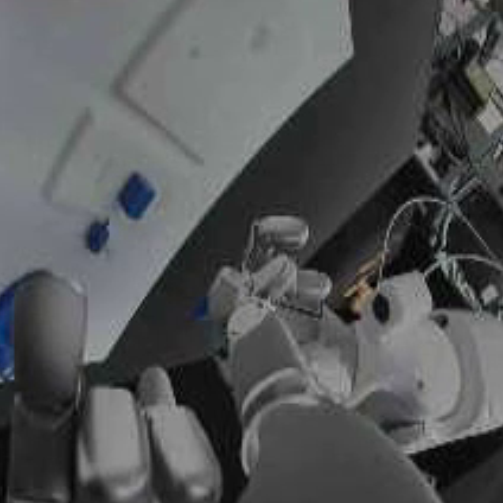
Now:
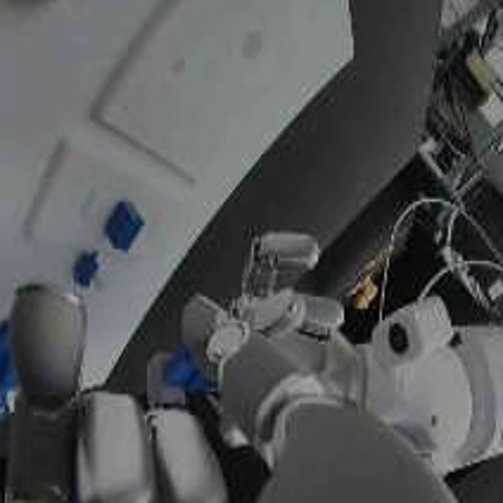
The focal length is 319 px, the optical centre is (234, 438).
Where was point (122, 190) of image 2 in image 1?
[136, 163]
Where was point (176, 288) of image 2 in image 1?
[181, 262]
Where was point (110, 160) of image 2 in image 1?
[128, 133]
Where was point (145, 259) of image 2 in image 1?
[154, 231]
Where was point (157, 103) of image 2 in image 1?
[174, 84]
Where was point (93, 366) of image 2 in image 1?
[97, 341]
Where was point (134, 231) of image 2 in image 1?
[145, 202]
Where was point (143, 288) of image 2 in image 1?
[148, 262]
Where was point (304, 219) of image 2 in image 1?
[302, 206]
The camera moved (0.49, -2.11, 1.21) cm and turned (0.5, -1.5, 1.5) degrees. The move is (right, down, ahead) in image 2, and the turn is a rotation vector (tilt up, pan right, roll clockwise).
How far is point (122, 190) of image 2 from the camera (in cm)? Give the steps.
In image 1: (136, 163)
Lens distortion: too large to triangulate
Depth by eye ≈ 16.8 cm
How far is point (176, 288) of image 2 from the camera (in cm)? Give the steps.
In image 1: (181, 262)
Lens distortion: too large to triangulate
Depth by eye ≈ 33.8 cm
